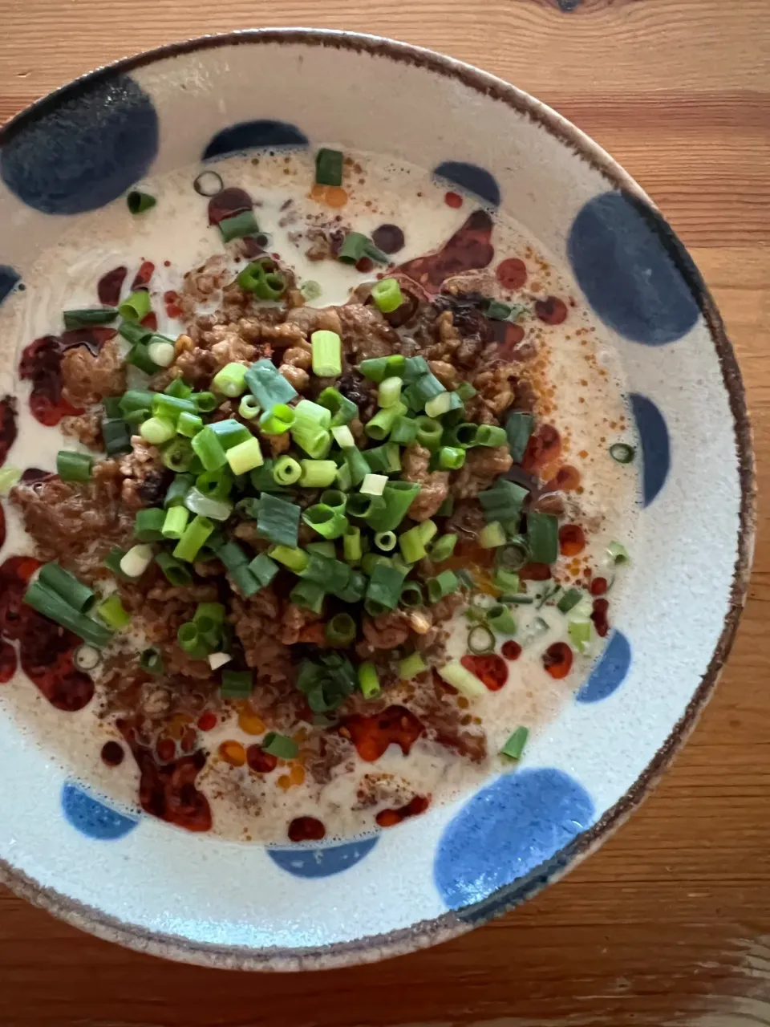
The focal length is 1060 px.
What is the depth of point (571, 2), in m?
0.271
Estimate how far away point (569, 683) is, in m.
0.259
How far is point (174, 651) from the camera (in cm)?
24.9
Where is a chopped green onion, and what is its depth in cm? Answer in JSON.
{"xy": [66, 615], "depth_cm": 25.3}
